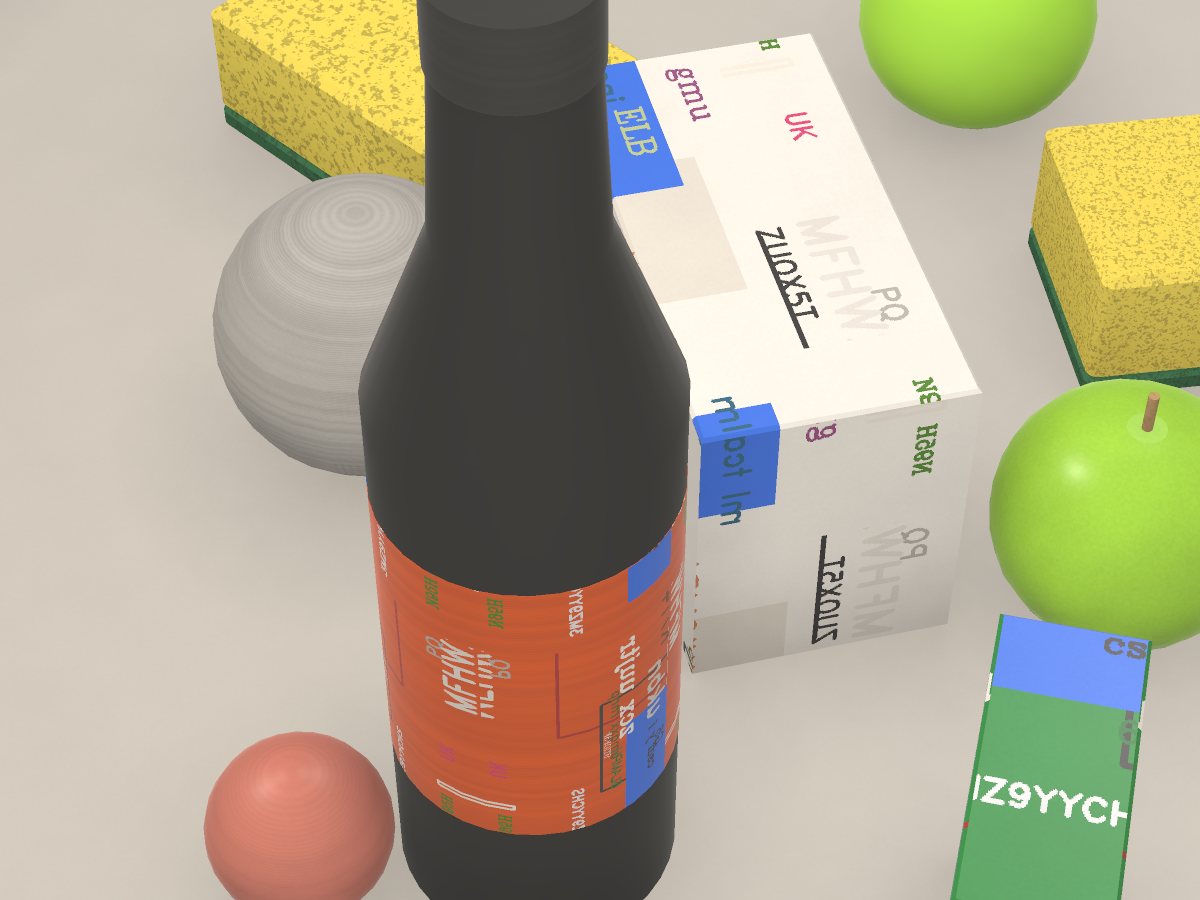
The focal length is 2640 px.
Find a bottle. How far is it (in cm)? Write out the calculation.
Pixel: (527, 482)
Endpoints: (364, 450), (687, 450)
Span in pixels = 687 - 364 = 323 px
Physical span ≈ 5.8 cm
Distance from the camera = focal length · physical span / span in pixels = 2640 · 5.8 / 323 = 47.4 cm
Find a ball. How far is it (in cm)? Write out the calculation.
Pixel: (299, 821)
Endpoints: (205, 816), (393, 816)
Span in pixels = 393 - 205 = 188 px
Physical span ≈ 3.9 cm
Distance from the camera = focal length · physical span / span in pixels = 2640 · 3.9 / 188 = 54.8 cm
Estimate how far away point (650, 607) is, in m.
0.49
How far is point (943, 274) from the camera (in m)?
0.70
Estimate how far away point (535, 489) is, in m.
0.45
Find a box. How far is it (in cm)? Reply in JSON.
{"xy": [792, 354], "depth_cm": 56.4}
